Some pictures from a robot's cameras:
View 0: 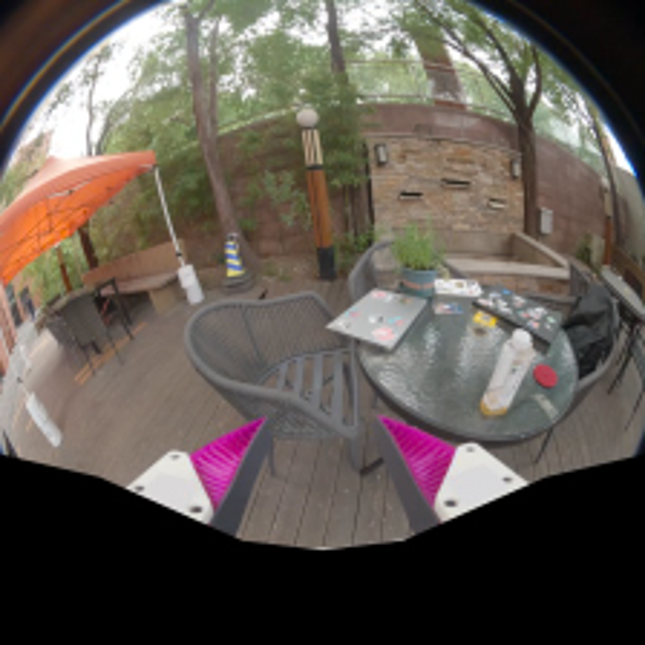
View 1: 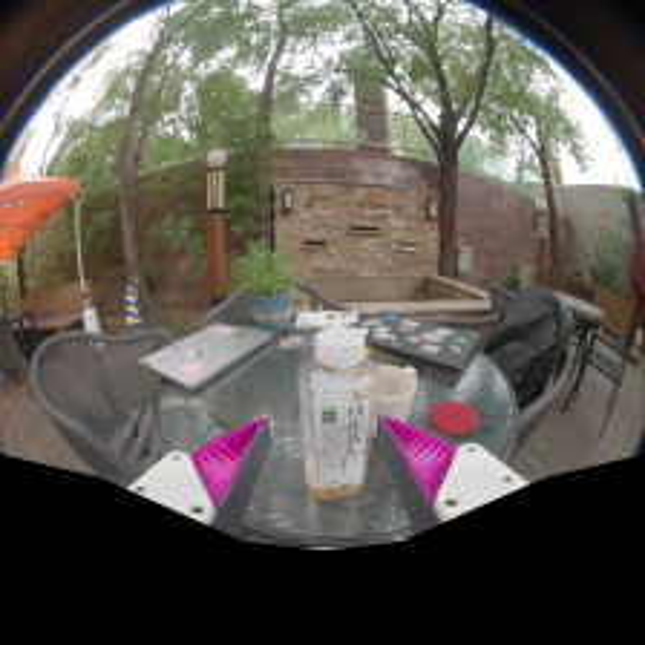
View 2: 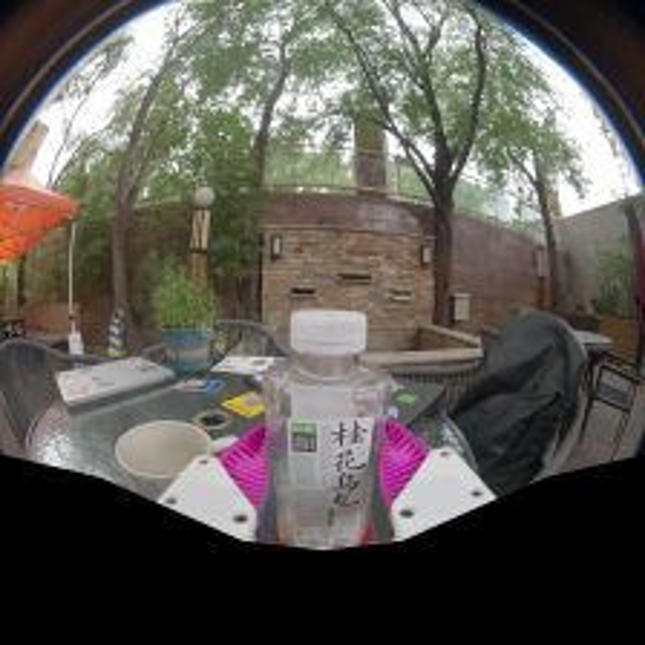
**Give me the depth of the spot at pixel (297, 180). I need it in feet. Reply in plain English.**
About 10 feet.

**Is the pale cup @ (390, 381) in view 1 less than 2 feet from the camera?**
Yes

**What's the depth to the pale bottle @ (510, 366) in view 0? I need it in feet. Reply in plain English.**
The pale bottle @ (510, 366) in view 0 sits about 1 foot away.

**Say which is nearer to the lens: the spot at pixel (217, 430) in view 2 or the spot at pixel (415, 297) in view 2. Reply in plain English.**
It's the spot at pixel (217, 430) in view 2.

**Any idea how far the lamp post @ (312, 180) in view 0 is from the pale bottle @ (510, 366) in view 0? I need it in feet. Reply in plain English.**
Around 8 feet.

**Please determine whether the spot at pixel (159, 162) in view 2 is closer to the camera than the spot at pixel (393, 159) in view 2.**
Yes

